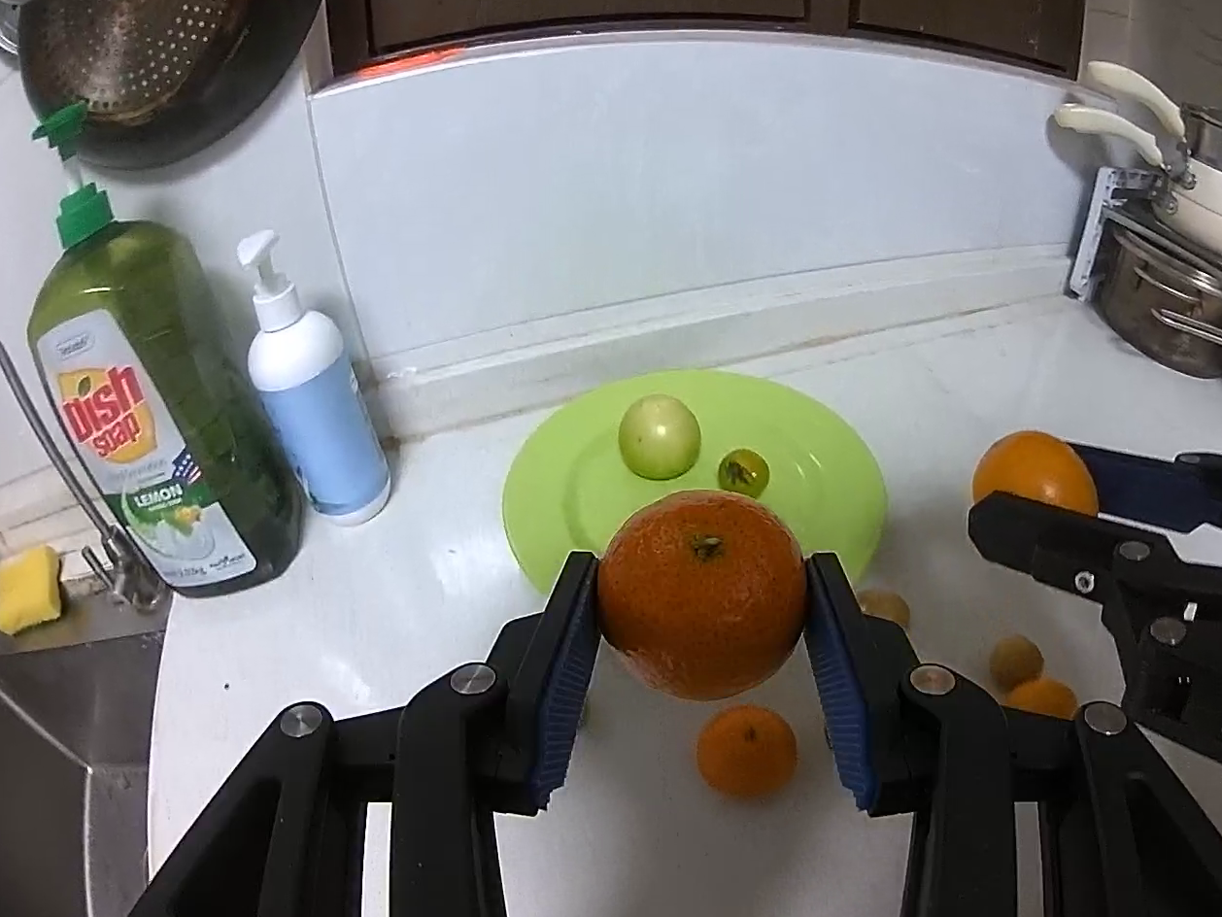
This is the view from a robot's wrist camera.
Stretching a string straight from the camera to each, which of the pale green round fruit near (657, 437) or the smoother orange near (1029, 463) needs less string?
the smoother orange
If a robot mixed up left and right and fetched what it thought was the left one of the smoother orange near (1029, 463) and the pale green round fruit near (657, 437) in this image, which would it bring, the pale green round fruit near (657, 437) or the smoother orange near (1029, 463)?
the smoother orange
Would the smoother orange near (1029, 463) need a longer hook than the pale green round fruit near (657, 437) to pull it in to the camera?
no
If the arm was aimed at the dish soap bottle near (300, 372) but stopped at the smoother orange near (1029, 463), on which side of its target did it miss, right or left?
right
